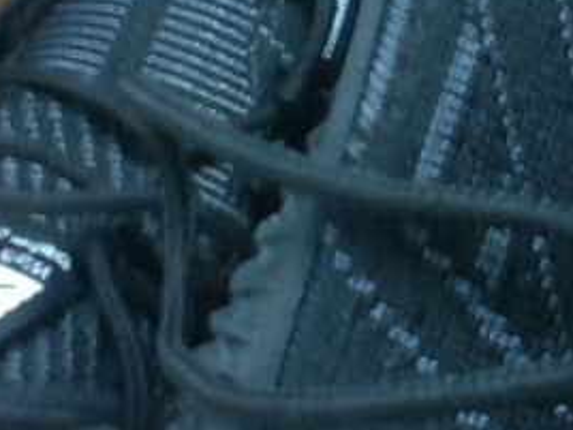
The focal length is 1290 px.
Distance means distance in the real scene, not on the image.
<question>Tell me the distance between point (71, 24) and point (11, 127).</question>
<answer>A string stretched from point (71, 24) to point (11, 127) would measure 0.028m.</answer>
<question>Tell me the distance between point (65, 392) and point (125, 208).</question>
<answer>A string stretched from point (65, 392) to point (125, 208) would measure 0.033m.</answer>
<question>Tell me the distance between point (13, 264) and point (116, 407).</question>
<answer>A string stretched from point (13, 264) to point (116, 407) would measure 0.027m.</answer>
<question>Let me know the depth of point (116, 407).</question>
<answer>The camera is separated from point (116, 407) by 0.194m.</answer>
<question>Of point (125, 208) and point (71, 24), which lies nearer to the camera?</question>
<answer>Out of point (125, 208) and point (71, 24), closest to the camera is point (125, 208).</answer>
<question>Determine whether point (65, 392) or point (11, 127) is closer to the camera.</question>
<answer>For point (65, 392) versus point (11, 127), closer to the camera is point (65, 392).</answer>
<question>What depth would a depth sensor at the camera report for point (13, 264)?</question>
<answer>The camera depth at point (13, 264) is 0.198m.</answer>
